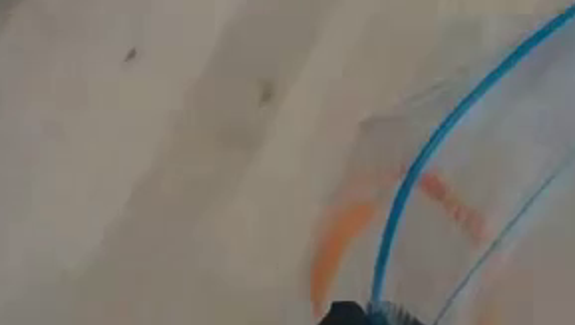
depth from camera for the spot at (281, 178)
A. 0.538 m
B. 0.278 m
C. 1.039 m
B. 0.278 m

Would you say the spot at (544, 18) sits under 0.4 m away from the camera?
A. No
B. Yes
B. Yes

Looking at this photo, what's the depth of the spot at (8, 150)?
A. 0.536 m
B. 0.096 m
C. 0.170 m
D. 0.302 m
D. 0.302 m

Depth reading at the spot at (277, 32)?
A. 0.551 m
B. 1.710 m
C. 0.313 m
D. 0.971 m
C. 0.313 m

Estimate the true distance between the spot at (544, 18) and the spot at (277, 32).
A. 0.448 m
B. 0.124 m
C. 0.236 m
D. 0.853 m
B. 0.124 m

